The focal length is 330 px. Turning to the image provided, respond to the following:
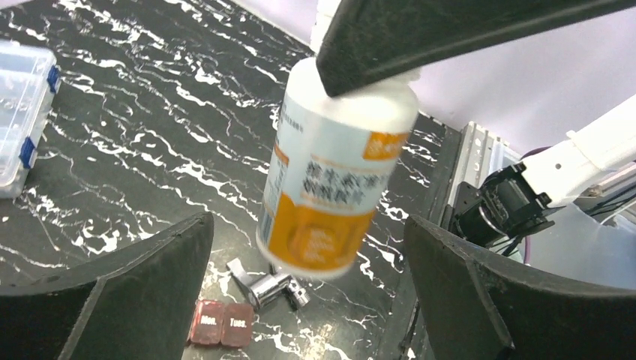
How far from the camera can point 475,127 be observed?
0.694 meters

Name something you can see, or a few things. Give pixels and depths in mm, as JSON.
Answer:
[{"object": "bottle", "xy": [331, 188], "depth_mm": 110}, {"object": "small dark red case", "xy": [220, 325], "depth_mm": 316}]

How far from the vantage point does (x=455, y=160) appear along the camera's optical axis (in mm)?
631

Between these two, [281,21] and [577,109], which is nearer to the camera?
[577,109]

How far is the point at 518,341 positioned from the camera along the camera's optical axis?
0.225 feet

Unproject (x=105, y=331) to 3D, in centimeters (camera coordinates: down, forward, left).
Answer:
(3.4, 7.4, 4.8)

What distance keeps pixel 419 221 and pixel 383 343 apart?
0.304m

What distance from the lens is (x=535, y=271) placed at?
0.280 ft

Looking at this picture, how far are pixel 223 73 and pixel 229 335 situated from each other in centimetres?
41.6

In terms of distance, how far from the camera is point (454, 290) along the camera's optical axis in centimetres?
9.8

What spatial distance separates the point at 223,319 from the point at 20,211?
244 mm

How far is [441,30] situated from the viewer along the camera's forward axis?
0.272 feet

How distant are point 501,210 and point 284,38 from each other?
1.688 ft

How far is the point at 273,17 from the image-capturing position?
70.3cm

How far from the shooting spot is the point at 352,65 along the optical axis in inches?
3.54

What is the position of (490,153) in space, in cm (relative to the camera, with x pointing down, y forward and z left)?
(-6.1, 66.6, -36.8)

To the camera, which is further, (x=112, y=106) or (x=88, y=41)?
(x=88, y=41)

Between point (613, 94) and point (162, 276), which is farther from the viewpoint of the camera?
point (613, 94)
